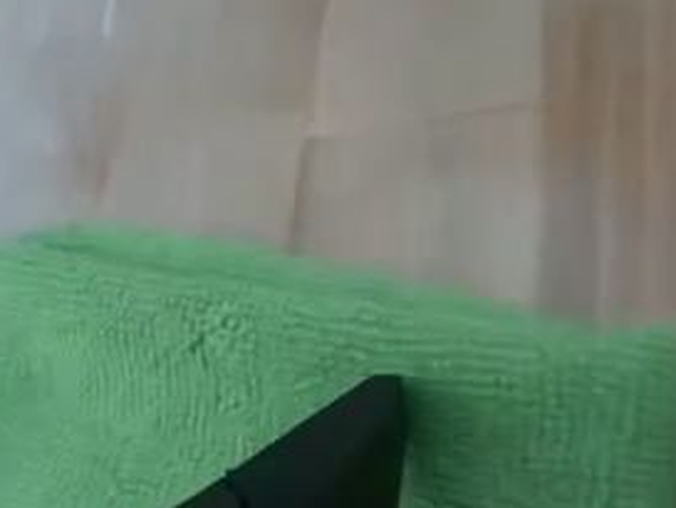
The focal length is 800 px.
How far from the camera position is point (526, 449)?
0.106m

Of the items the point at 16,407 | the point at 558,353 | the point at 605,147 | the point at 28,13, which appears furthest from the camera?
the point at 28,13

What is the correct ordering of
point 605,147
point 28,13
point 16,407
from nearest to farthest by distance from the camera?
point 605,147 → point 16,407 → point 28,13

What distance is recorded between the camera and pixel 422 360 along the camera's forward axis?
11.8 cm

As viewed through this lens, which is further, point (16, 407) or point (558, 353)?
point (16, 407)

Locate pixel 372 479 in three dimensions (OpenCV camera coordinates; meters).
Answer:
(0.004, 0.024, 0.087)

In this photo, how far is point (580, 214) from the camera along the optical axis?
0.413 feet

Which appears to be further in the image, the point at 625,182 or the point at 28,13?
the point at 28,13

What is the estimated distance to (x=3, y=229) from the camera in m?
0.191

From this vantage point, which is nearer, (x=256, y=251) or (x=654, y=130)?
(x=654, y=130)

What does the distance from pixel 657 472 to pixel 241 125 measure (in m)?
0.109

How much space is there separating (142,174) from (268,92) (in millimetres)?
32

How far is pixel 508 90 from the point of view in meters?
0.143

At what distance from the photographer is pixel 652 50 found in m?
0.132

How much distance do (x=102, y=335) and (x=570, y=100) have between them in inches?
3.59

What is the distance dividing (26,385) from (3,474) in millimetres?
15

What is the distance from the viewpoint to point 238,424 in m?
0.131

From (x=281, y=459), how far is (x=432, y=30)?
0.103 m

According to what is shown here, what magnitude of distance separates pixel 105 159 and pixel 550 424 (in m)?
0.120

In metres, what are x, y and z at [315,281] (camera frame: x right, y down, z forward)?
(-0.003, 0.005, 0.136)

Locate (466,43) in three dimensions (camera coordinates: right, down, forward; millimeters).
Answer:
(25, -40, 152)

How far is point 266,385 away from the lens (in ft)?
0.430

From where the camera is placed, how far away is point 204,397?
0.446 ft
